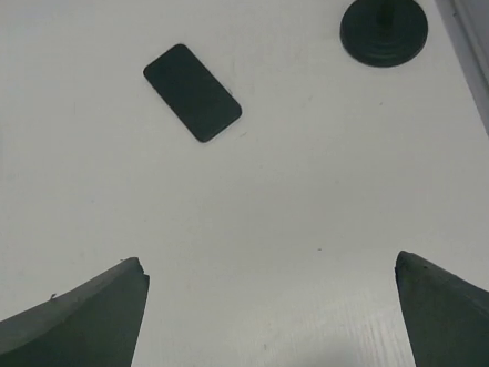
the phone - width (m): 0.067
depth to the phone (m): 0.559
